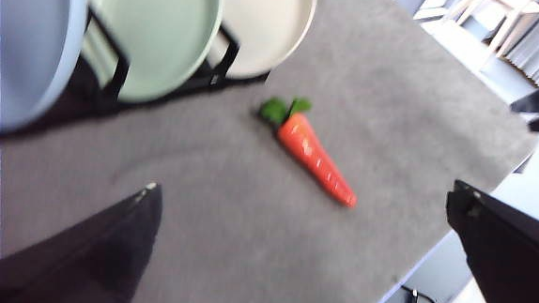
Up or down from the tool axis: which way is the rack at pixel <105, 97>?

Go down.

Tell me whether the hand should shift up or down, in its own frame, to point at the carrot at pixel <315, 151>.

Go down.

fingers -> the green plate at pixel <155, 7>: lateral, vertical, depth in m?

0.179 m to the left, 0.008 m up and 0.401 m forward.

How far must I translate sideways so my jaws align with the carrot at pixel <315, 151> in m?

0.010 m to the right, roughly.

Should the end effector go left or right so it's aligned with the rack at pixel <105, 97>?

Should be left.

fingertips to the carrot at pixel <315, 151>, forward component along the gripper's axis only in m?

Roughly 0.385 m.

